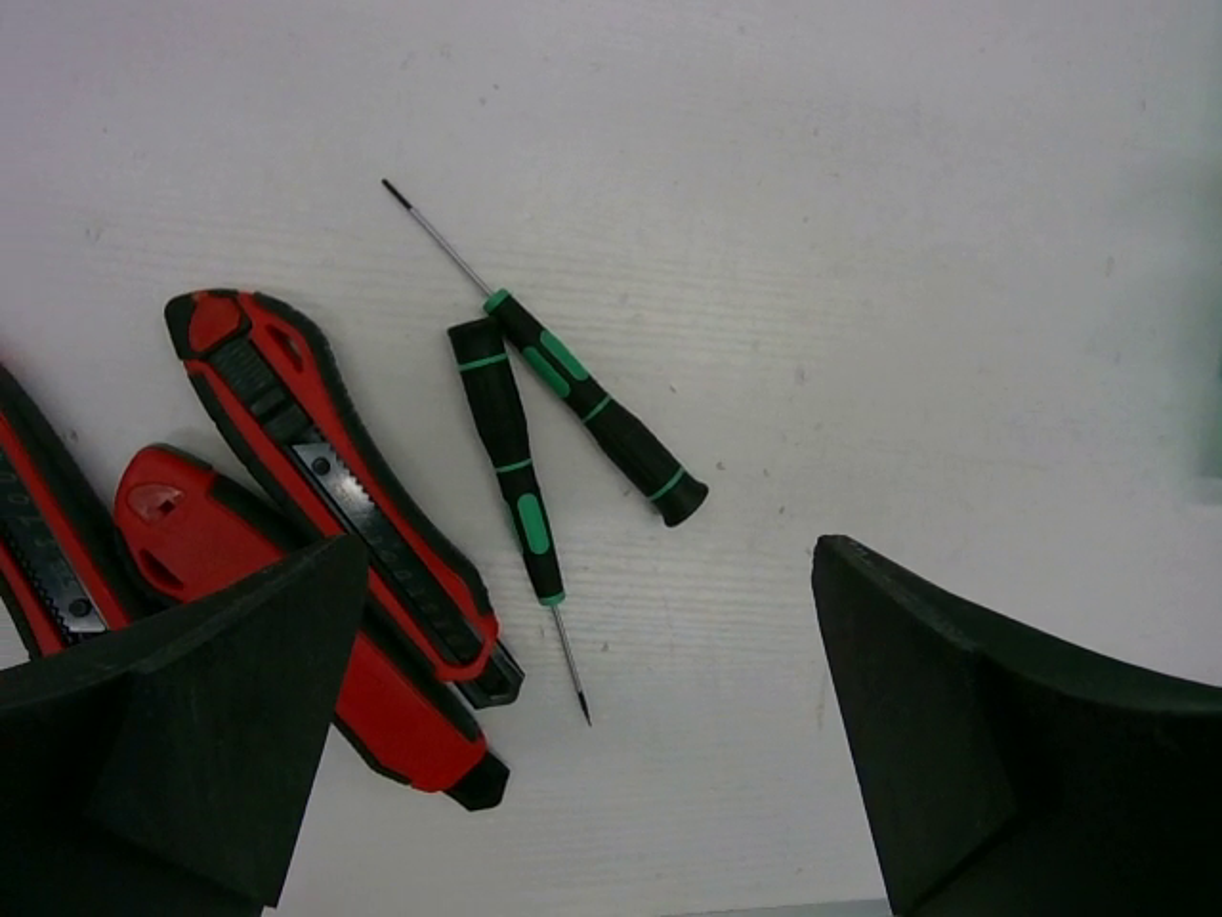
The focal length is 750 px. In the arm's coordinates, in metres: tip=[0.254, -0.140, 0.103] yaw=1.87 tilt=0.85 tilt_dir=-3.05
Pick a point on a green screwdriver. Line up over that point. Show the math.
Green screwdriver: pixel (669, 486)
Going straight down, the gripper lands at: (531, 502)
Error right in the picture ≈ 0.046 m
Error up in the picture ≈ 0.005 m
Picture right, in the arm's axes = (cos(yaw), sin(yaw)) = (cos(1.87), sin(1.87)) = (-0.295, 0.956)
Picture up, in the arm's axes = (-sin(yaw), cos(yaw)) = (-0.956, -0.295)
Move = error right × picture right + error up × picture up = 0.046 × (-0.295, 0.956) + 0.005 × (-0.956, -0.295) = (-0.018, 0.043) m
Target = tip + move = (0.254, -0.140) + (-0.018, 0.043) = (0.236, -0.097) m
Length of the move = √((-0.018)² + 0.043²) = 0.047 m
Lined up to begin with (within 0.02 m)? 0.047 ≥ 0.02, so no
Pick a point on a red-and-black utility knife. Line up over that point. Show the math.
Red-and-black utility knife: pixel (260, 363)
Going straight down, the gripper lands at: (531, 502)
Error right in the picture ≈ -0.078 m
Error up in the picture ≈ 0.044 m
Picture right, in the arm's axes = (cos(yaw), sin(yaw)) = (cos(1.87), sin(1.87)) = (-0.295, 0.956)
Picture up, in the arm's axes = (-sin(yaw), cos(yaw)) = (-0.956, -0.295)
Move = error right × picture right + error up × picture up = -0.078 × (-0.295, 0.956) + 0.044 × (-0.956, -0.295) = (-0.019, -0.088) m
Target = tip + move = (0.254, -0.140) + (-0.019, -0.088) = (0.235, -0.228) m
Length of the move = √((-0.019)² + (-0.088)²) = 0.090 m
Lined up to begin with (within 0.02 m)? 0.090 ≥ 0.02, so no
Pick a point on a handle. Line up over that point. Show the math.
Handle: pixel (482, 358)
Going straight down, the gripper lands at: (531, 502)
Error right in the picture ≈ -0.015 m
Error up in the picture ≈ 0.046 m
Picture right, in the arm's axes = (cos(yaw), sin(yaw)) = (cos(1.87), sin(1.87)) = (-0.295, 0.956)
Picture up, in the arm's axes = (-sin(yaw), cos(yaw)) = (-0.956, -0.295)
Move = error right × picture right + error up × picture up = -0.015 × (-0.295, 0.956) + 0.046 × (-0.956, -0.295) = (-0.040, -0.028) m
Target = tip + move = (0.254, -0.140) + (-0.040, -0.028) = (0.214, -0.168) m
Length of the move = √((-0.040)² + (-0.028)²) = 0.049 m
Lined up to begin with (within 0.02 m)? 0.049 ≥ 0.02, so no
